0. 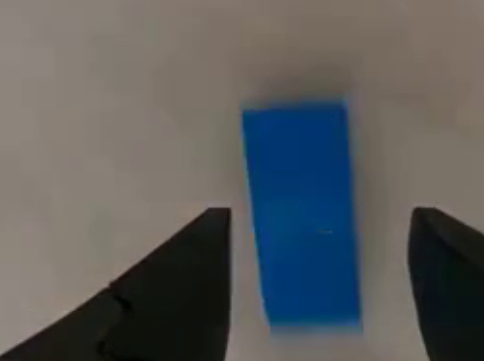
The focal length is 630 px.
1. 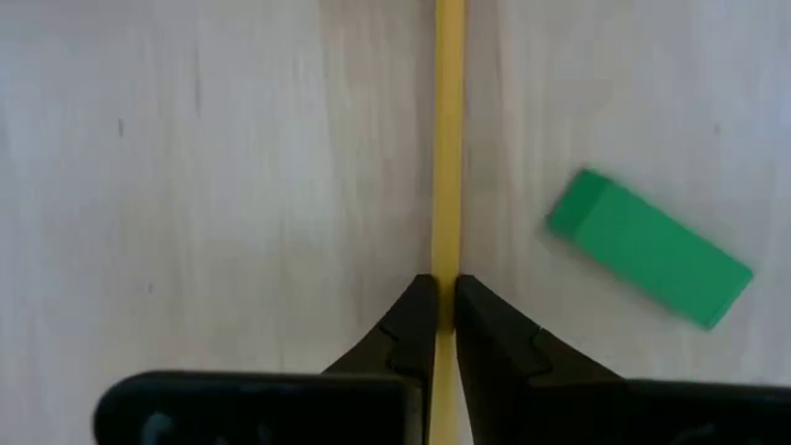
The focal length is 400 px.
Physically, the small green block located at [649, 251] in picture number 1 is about 51mm in length.
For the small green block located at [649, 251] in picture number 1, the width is 19mm.
